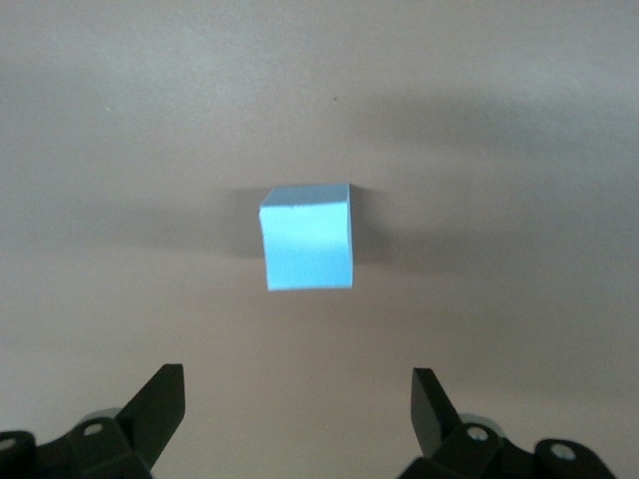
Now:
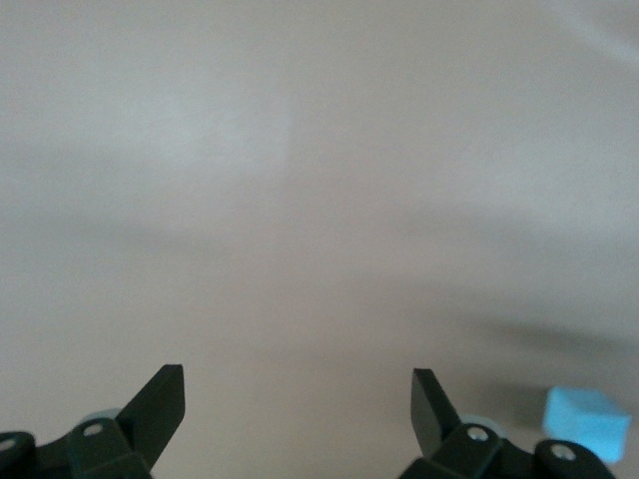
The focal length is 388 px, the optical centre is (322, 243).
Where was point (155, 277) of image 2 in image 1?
[209, 322]
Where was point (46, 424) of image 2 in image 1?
out of view
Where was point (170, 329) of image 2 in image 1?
[240, 387]
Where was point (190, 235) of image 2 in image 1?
[256, 258]
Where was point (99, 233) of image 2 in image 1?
[113, 266]
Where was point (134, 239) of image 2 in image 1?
[169, 271]
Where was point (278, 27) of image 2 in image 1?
out of view
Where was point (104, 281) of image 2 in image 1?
[135, 333]
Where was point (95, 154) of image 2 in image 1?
[82, 144]
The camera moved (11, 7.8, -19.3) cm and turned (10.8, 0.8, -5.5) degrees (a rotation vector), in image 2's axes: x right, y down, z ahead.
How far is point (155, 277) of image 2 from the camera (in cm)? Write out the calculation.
Same point in image 1: (209, 322)
Lens distortion: small
Without the rotation = (209, 322) rotated by (-10.8, -0.8, 5.5) degrees = (185, 390)
Parallax in y = 390 - 277 = 113 px
Pixels from centre = 390 - 243 = 147 px
Depth = (focal length * move down - pixels from centre * move ahead) / parallax = (388 * 7.8 - 147 * (-19.3)) / 113 = (3026.4 - (-2837.1)) / 113 = 5863.5 / 113 = 51.9 cm
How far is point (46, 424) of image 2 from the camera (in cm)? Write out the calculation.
Same point in image 1: out of view, so can't triangulate
Depth by eye ~ 56.8 cm
